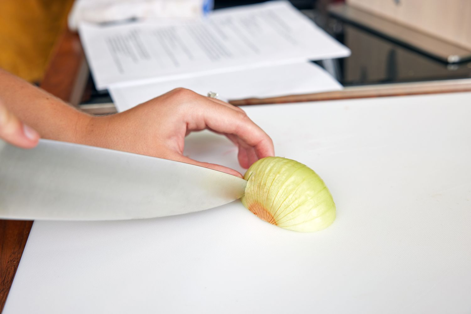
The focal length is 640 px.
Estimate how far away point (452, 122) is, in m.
0.643
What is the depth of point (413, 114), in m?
0.664
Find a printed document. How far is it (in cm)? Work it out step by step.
Pixel: (236, 84)
Edge pixels: (112, 94), (332, 77)
Span in pixels = √((332 - 112)² + (94 - 77)²) = 221 px
True span ≈ 25.5 cm
Distance = focal length × true span / span in pixels = 640 × 25.5 / 221 = 73.8 cm
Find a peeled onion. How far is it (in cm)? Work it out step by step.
Pixel: (289, 195)
Edge pixels: (245, 173), (335, 218)
Span in pixels = √((335 - 245)² + (218 - 173)²) = 101 px
True span ≈ 8.1 cm
Distance = focal length × true span / span in pixels = 640 × 8.1 / 101 = 51.3 cm
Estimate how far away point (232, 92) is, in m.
0.725
